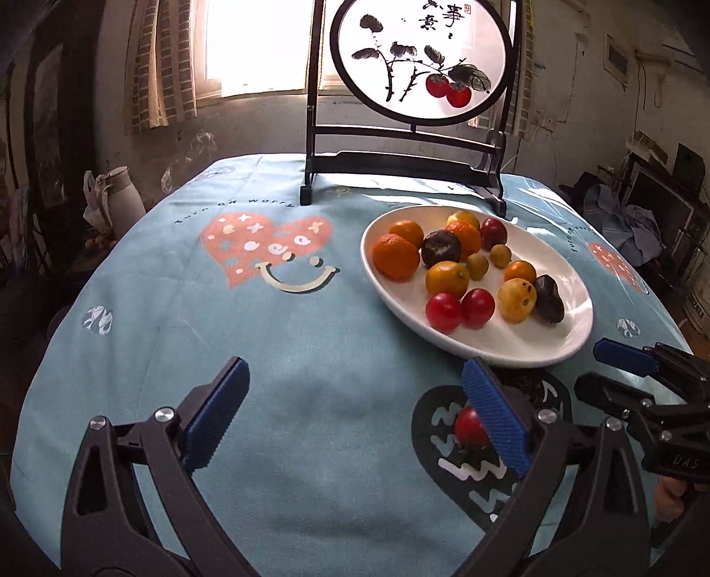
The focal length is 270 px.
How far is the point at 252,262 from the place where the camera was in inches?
10.36

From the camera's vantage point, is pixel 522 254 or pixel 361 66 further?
pixel 361 66

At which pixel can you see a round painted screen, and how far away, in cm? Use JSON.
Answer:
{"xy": [422, 58], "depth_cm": 31.9}

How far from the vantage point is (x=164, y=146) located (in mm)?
855

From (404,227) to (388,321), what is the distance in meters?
0.104

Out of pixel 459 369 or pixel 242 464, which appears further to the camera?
pixel 459 369

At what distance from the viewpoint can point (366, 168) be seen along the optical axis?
438 mm

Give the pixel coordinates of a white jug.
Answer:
(113,195)

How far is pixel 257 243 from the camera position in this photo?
0.287 m

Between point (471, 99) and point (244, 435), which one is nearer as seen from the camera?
point (244, 435)

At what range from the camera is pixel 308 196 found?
0.391 metres

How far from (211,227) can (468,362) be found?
1.013 ft

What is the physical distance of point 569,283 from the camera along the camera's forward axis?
243mm

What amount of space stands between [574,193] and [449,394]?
4.268 ft

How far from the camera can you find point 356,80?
36.0 cm

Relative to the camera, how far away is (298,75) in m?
0.775

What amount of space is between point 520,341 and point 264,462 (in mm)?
220

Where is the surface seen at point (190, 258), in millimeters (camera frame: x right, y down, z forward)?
(-174, -24, 250)

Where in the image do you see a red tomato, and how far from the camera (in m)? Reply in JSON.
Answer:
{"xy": [471, 427], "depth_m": 0.137}

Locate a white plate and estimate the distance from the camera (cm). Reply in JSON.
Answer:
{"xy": [573, 342], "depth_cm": 17.2}

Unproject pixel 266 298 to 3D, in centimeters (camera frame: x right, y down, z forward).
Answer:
(-7.7, 1.5, 23.0)
